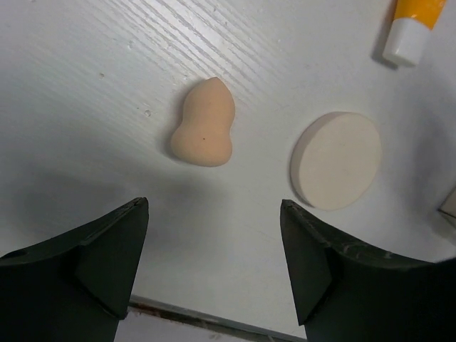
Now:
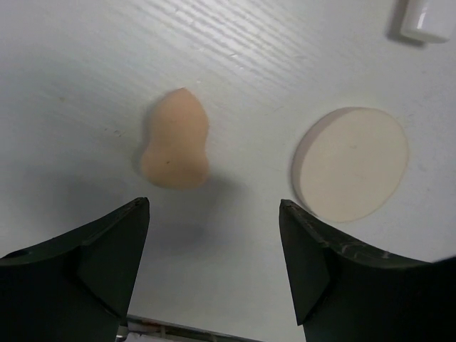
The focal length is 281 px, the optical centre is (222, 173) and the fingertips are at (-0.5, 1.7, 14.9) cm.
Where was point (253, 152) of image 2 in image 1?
[262, 143]
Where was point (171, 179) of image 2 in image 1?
[204, 155]
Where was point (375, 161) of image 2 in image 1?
[358, 158]
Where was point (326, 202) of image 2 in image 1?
[318, 192]
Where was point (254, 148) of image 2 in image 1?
[263, 139]
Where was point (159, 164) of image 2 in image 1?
[195, 140]
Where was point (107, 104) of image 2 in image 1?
[143, 84]
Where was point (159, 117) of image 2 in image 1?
[195, 99]
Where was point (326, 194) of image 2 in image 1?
[319, 185]
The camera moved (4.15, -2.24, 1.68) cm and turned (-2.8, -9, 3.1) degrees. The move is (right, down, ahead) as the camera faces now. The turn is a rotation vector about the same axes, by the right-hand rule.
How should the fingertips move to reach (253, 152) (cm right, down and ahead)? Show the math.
In image 1: (262, 143)
Lens distortion: small
With the camera's turn undone = (262, 143) rotated by (2.8, 9, -3.1) degrees = (307, 124)
Disparity in x = 307 - 253 = 54 px
Pixels from centre = 307 - 222 = 85 px
Depth = (focal length · move right - pixels from centre · move ahead) / disparity = (281 · 4.15 - 85 · 1.68) / 54 = (1166.15 - 142.8) / 54 = 1023.35 / 54 = 19.0 cm
Right of the camera = (x - centre x) · depth / focal length = (253 - 222) · 19.0 / 281 = 2.1 cm
Down from the camera = (y - centre y) · depth / focal length = (152 - 173) · 19.0 / 281 = -1.4 cm
Offset = (right, down, depth) - fingertips = (2.1, -1.4, 19.0) - (-0.5, 1.7, 14.9) = (2.6, -3.1, 4.1) cm
Would the fingertips close on that exact spot? no
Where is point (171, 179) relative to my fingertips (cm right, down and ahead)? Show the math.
In image 1: (204, 155)
Lens distortion: small
With the camera's turn undone = (204, 155) rotated by (2.8, 9, -3.1) degrees = (247, 141)
Disparity in x = 247 - 171 = 76 px
Pixels from centre = 247 - 222 = 25 px
Depth = (focal length · move right - pixels from centre · move ahead) / disparity = (281 · 4.15 - 25 · 1.68) / 76 = (1166.15 - 42) / 76 = 1124.15 / 76 = 14.8 cm
Right of the camera = (x - centre x) · depth / focal length = (171 - 222) · 14.8 / 281 = -2.7 cm
Down from the camera = (y - centre y) · depth / focal length = (179 - 173) · 14.8 / 281 = 0.3 cm
Offset = (right, down, depth) - fingertips = (-2.7, 0.3, 14.8) - (-0.5, 1.7, 14.9) = (-2.2, -1.4, -0.1) cm
Would the fingertips close on that exact spot? maybe
